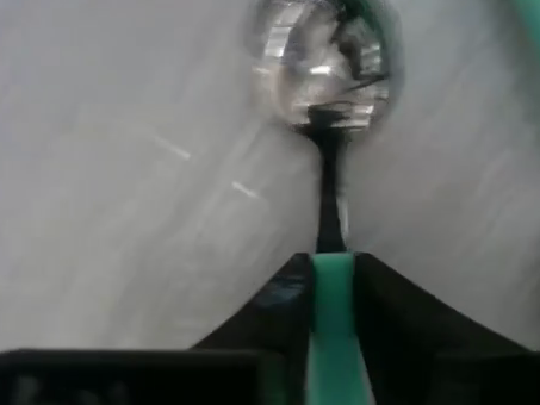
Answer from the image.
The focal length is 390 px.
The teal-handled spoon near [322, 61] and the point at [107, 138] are 59 mm apart.
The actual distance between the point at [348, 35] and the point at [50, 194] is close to 89 mm.
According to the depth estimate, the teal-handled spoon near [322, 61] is 95 mm from the camera.
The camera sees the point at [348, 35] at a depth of 95 mm.
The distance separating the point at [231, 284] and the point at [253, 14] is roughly 69 mm.
